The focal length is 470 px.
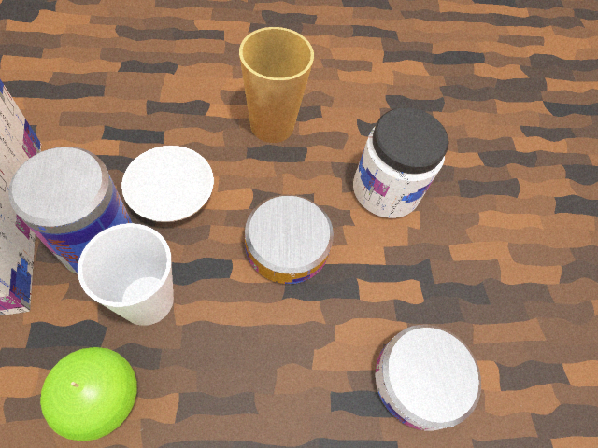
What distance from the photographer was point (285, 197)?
0.462m

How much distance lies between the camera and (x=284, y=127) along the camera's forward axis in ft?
1.681

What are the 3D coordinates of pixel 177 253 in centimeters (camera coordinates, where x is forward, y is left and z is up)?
(46.2, 12.0, -2.9)

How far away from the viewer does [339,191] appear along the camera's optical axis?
513mm

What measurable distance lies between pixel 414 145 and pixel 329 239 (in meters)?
0.116

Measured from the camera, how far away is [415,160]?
1.378 feet

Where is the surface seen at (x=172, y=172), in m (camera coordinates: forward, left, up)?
(0.500, 0.135, 0.055)

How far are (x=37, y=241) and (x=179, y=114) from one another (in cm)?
20.5

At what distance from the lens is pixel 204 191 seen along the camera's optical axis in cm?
48.5

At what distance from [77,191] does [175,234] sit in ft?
0.412

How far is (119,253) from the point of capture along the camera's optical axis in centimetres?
39.8

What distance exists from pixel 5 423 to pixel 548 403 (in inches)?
18.35

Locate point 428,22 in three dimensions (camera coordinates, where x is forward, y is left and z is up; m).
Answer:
(0.658, -0.181, 0.281)

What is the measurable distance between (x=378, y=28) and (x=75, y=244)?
485mm

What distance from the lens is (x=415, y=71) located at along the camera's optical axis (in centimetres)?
61.0

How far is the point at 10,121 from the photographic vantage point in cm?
43.3

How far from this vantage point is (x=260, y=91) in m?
0.455
